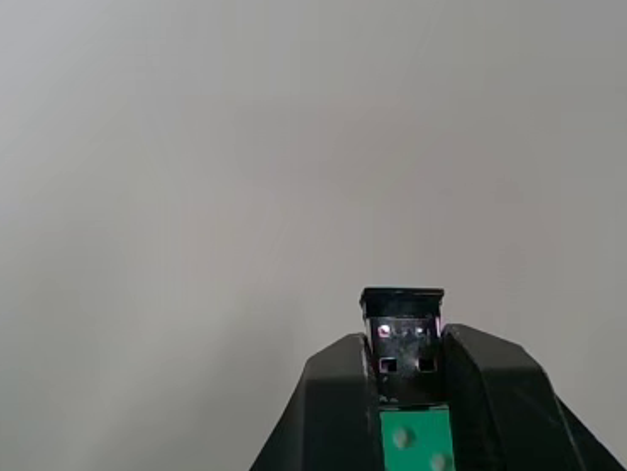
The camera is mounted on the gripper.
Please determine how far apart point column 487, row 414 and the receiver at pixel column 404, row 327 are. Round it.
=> 0.03 metres.
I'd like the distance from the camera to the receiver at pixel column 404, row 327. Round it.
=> 0.10 metres.
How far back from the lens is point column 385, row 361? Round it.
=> 0.10 metres.
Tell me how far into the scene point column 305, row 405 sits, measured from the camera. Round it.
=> 0.07 metres.
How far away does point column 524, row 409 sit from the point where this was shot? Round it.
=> 0.07 metres.
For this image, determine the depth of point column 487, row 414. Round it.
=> 0.07 metres.
